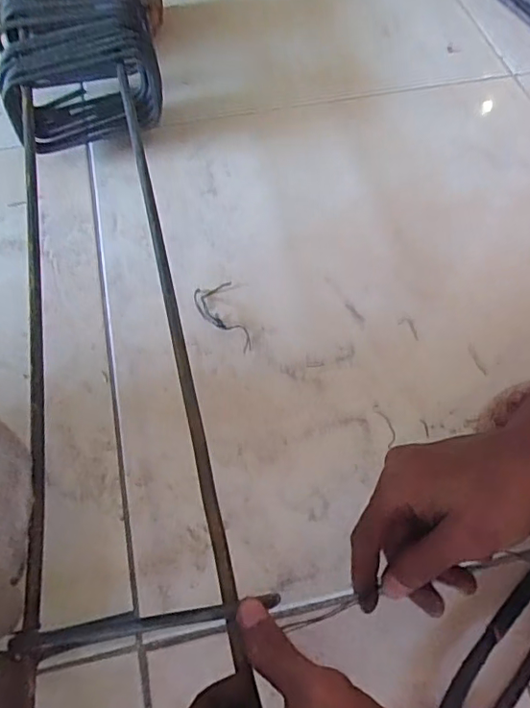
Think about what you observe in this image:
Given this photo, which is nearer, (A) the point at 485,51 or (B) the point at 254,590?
(B) the point at 254,590

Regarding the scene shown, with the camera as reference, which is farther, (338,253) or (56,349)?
(338,253)

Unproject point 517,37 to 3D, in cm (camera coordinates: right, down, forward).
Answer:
(30.2, -37.7, 66.1)

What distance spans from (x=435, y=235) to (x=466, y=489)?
12.65 inches

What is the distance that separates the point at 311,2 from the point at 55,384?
22.35 inches

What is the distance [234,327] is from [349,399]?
11.3 centimetres

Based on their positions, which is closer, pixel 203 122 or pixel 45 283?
pixel 45 283

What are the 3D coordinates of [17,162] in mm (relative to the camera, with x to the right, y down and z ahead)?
(-240, -185, 528)

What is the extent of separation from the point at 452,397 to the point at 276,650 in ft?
0.864

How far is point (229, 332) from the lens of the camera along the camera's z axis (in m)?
0.462

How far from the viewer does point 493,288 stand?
1.629 feet

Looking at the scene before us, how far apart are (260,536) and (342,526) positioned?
0.194 ft

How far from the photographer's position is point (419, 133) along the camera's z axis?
0.598 meters

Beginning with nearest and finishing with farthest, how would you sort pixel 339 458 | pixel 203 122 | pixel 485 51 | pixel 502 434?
pixel 502 434 < pixel 339 458 < pixel 203 122 < pixel 485 51

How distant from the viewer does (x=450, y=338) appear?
471 mm

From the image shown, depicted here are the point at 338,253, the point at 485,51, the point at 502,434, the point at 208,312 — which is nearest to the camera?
the point at 502,434

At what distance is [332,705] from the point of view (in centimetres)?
22.8

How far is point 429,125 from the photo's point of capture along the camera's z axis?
1.974ft

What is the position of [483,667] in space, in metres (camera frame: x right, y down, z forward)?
(0.137, 0.197, 0.347)

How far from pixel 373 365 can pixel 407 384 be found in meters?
0.031

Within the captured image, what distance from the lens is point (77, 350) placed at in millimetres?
456

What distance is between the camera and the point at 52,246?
0.500 m

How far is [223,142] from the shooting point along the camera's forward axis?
0.562 meters
